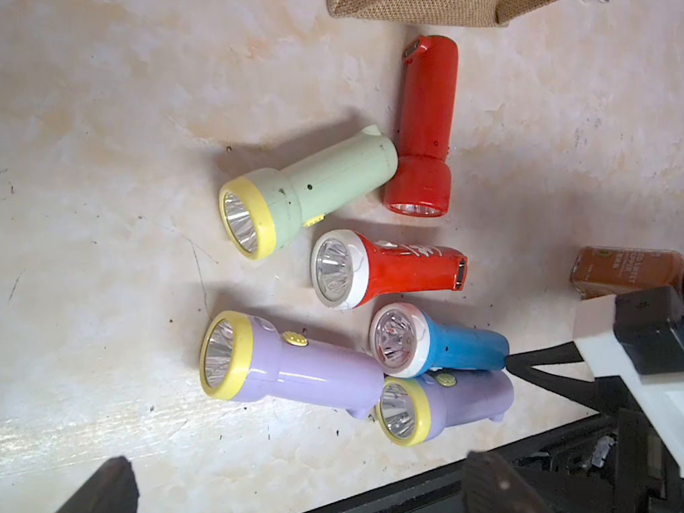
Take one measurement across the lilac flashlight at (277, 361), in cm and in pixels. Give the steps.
Physical size ≈ 12.0 cm
Edge pixels: (200, 351), (383, 376)
Size in pixels = sqrt((383 - 200)^2 + (376 - 351)^2) = 185 px
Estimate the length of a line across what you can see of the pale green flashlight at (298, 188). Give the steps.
Physical size ≈ 11.7 cm
Edge pixels: (227, 231), (384, 136)
Size in pixels = sqrt((384 - 227)^2 + (231 - 136)^2) = 184 px
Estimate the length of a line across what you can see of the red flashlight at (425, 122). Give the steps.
Physical size ≈ 12.1 cm
Edge pixels: (414, 216), (437, 36)
Size in pixels = sqrt((437 - 414)^2 + (216 - 36)^2) = 181 px
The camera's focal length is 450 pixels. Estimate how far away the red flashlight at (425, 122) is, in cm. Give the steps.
Depth = focal length * physical size / size in pixels = 450 * 12.1 / 181 = 30.1 cm
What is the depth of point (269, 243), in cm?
24.5
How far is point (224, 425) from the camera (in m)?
0.281
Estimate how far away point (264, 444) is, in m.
0.295
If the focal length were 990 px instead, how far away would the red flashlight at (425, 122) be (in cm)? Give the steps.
Depth = focal length * physical size / size in pixels = 990 * 12.1 / 181 = 66.2 cm
